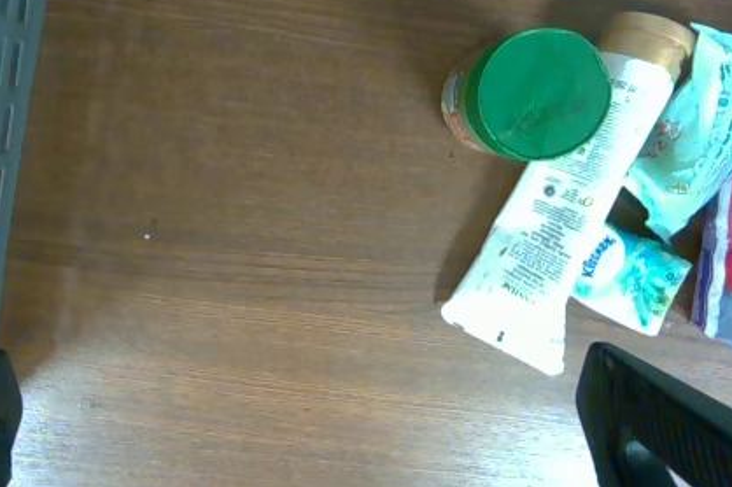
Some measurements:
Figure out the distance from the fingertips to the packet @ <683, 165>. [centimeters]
31.5 cm

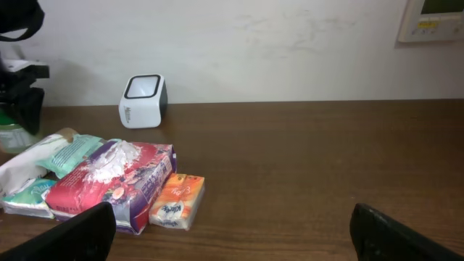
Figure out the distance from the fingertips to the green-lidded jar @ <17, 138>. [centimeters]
43.6 cm

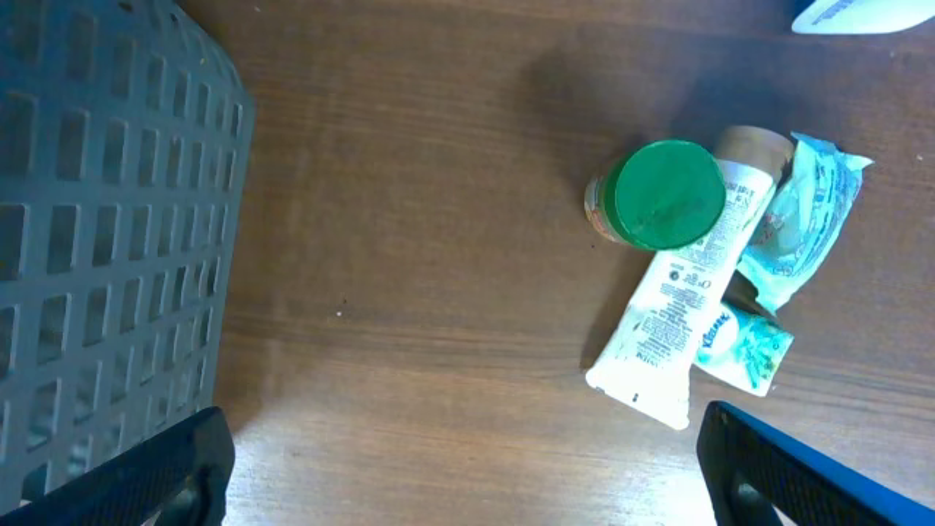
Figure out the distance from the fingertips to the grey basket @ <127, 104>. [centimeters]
20.9 cm

